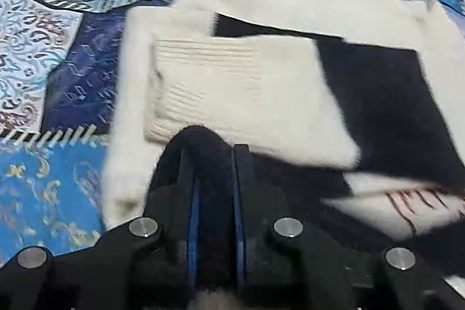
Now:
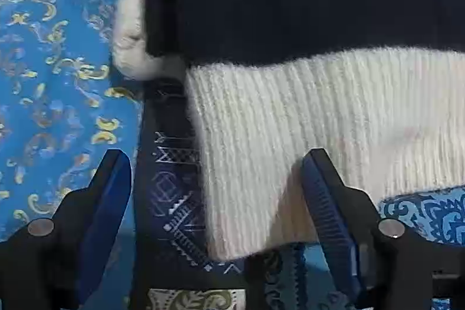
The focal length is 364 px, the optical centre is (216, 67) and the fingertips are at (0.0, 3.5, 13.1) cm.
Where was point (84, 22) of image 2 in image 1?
[75, 184]
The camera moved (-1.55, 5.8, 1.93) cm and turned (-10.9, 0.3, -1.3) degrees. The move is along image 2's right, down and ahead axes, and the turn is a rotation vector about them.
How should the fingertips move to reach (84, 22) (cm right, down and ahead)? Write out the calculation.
In image 1: (75, 184)
Lens distortion: too large to triangulate
Depth ≈ 20.2 cm
Right of the camera ≈ -7.7 cm
Down from the camera ≈ -2.6 cm
Offset = (right, down, depth) - fingertips = (-7.7, -2.6, 20.2) - (0.0, 3.5, 13.1) = (-7.7, -6.1, 7.1) cm
Between the fingers? no
